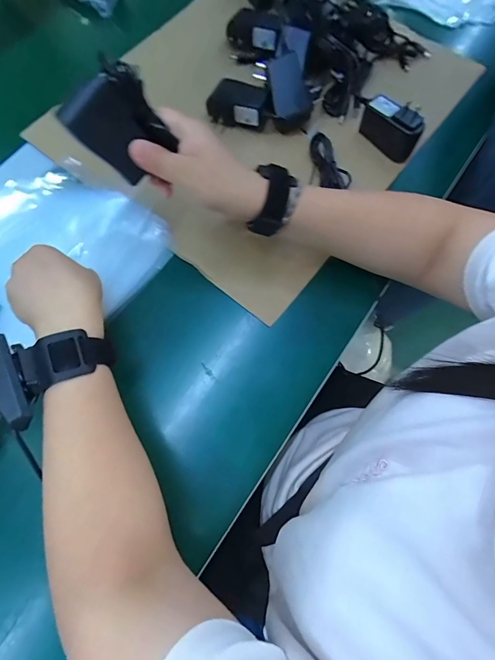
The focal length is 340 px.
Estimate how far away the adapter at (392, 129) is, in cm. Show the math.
Edge pixels: (365, 103), (421, 135)
Real size ≈ 7.8 cm
Apparent size = √((421 - 365)² + (135 - 103)²) = 64 px
Distance = focal length · real size / apparent size = 340 · 7.8 / 64 = 41.4 cm
